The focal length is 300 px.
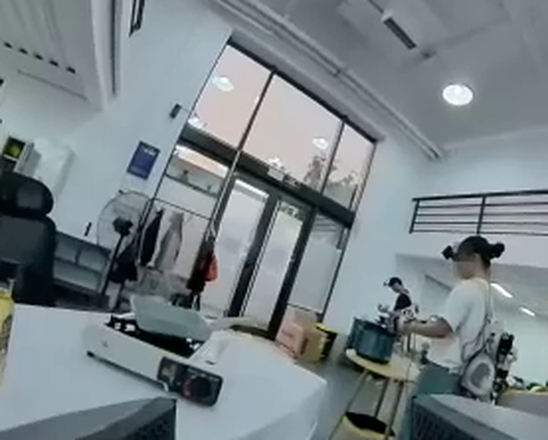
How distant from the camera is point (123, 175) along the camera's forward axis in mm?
3705

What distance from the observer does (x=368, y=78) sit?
5.291 metres

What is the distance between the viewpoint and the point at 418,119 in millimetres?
5867

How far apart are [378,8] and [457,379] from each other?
4.869 metres

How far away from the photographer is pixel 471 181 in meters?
5.148

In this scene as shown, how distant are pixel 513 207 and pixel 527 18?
303.5cm

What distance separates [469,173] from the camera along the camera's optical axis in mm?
5252

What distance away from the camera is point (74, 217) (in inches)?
133.96

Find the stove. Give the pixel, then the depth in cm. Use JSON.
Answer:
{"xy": [163, 359], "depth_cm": 56.4}

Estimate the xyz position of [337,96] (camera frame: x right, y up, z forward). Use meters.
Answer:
(1.127, 2.284, 5.226)

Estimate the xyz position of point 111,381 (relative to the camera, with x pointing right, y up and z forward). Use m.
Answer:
(-0.335, -0.319, 0.517)

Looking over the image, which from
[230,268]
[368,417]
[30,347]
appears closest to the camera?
[30,347]

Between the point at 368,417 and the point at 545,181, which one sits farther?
the point at 545,181

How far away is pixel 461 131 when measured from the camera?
5.578m

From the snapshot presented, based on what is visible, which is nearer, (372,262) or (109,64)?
(109,64)

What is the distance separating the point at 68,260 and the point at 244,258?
8.298ft

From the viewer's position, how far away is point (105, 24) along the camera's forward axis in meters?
2.206

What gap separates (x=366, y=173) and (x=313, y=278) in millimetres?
2475
